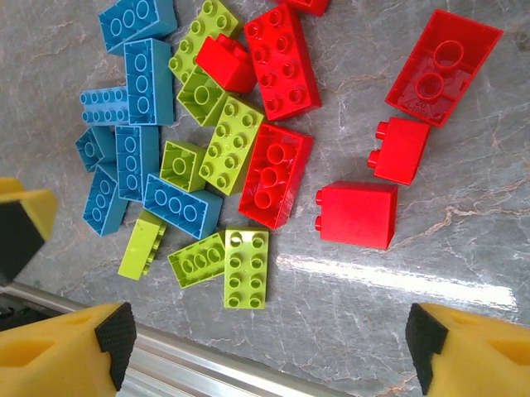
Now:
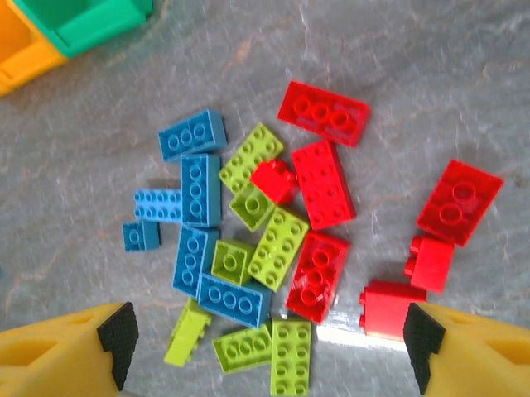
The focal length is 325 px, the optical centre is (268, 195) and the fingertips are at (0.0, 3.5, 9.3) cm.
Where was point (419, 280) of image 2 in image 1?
[383, 171]
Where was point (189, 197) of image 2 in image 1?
[135, 92]
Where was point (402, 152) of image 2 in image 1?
[378, 18]
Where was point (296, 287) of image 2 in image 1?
[250, 190]
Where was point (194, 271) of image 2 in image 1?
[137, 175]
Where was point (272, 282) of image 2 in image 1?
[223, 185]
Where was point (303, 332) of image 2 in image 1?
[259, 241]
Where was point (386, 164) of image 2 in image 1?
[358, 35]
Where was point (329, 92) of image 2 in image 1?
out of view
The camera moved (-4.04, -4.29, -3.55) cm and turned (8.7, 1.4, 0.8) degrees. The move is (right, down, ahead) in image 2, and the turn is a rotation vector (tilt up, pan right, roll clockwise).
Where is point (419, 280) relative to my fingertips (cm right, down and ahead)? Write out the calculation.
Match in image 1: (383, 171)
Lens distortion: small
With the camera's turn undone = (383, 171) rotated by (-8.7, -1.4, -0.8) degrees = (374, 219)
Disparity in y = 219 - 280 = -61 px
Pixels from centre = 219 - 195 = 24 px
Depth = (focal length × move down - pixels from centre × move ahead) / disparity = (325 × (-4.29) - 24 × (-3.55)) / (-61) = (-1394.25 - (-85.2)) / (-61) = -1309.05 / (-61) = 21.5 cm
Right of the camera = (x - centre x) × depth / focal length = (419 - 268) × 21.5 / 325 = 10.0 cm
Down from the camera = (y - centre y) × depth / focal length = (280 - 195) × 21.5 / 325 = 5.6 cm
Offset = (right, down, depth) - fingertips = (10.0, 5.6, 21.5) - (0.0, 3.5, 9.3) = (10.0, 2.1, 12.2) cm
Would the fingertips close on that exact spot? no
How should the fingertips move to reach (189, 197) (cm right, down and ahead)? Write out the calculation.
Match in image 1: (135, 92)
Lens distortion: small
With the camera's turn undone = (135, 92) rotated by (-8.7, -1.4, -0.8) degrees = (129, 145)
Disparity in x = 129 - 189 = -60 px
Pixels from centre = 129 - 268 = -139 px
Depth = (focal length × move right - pixels from centre × move ahead) / disparity = (325 × (-4.04) - (-139) × (-3.55)) / (-60) = (-1313 - 493.45) / (-60) = -1806.45 / (-60) = 30.1 cm
Right of the camera = (x - centre x) × depth / focal length = (189 - 268) × 30.1 / 325 = -7.3 cm
Down from the camera = (y - centre y) × depth / focal length = (197 - 195) × 30.1 / 325 = 0.2 cm
Offset = (right, down, depth) - fingertips = (-7.3, 0.2, 30.1) - (0.0, 3.5, 9.3) = (-7.3, -3.3, 20.8) cm
Would the fingertips close on that exact spot? no
